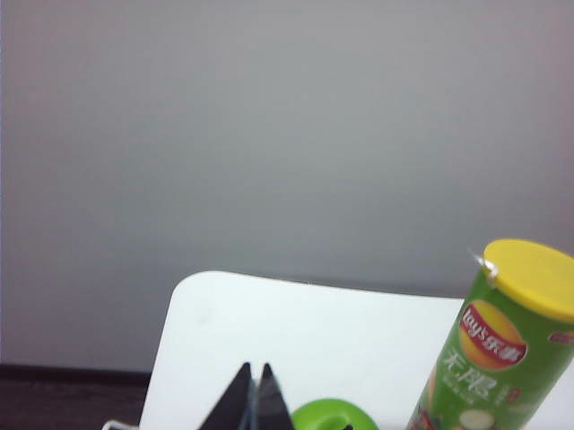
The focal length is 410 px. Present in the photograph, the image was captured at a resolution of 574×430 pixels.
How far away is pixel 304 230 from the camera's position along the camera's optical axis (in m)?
0.90

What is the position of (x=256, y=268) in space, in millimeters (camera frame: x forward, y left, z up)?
(942, 87, -121)

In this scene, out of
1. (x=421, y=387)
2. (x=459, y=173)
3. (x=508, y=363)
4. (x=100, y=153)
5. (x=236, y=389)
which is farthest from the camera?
(x=459, y=173)

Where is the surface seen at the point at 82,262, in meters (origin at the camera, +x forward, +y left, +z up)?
(0.905, 0.468, -0.104)

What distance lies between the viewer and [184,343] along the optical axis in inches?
16.16

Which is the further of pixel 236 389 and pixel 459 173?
pixel 459 173

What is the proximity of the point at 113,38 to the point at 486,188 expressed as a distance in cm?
77.0

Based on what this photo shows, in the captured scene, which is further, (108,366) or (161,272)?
(108,366)

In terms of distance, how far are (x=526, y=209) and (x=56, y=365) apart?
3.946ft

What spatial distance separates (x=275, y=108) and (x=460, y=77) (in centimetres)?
34.3

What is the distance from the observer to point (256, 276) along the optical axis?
95.1 centimetres

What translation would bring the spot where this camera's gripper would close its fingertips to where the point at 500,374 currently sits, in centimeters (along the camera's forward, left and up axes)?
(14.7, -13.1, -5.6)

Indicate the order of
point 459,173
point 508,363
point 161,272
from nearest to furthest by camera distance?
point 508,363 < point 459,173 < point 161,272

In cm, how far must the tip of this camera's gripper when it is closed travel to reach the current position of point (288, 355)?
34.0

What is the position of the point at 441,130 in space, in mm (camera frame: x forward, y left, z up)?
(798, -287, 168)

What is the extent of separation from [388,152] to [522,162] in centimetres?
28.3

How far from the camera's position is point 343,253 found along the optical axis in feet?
3.06

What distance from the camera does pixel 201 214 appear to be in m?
0.86

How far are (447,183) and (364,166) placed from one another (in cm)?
18.5

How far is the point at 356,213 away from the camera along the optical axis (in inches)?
34.78

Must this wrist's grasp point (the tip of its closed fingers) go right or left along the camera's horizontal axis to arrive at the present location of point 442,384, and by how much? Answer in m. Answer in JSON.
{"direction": "right", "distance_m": 0.111}

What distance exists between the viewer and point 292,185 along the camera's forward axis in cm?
84.1

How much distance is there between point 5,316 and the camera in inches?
38.24

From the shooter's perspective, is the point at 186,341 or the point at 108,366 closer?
the point at 186,341

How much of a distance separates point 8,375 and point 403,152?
115.3cm

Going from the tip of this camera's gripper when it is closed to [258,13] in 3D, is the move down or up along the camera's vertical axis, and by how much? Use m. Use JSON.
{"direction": "up", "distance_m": 0.371}

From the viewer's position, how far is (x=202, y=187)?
2.718ft
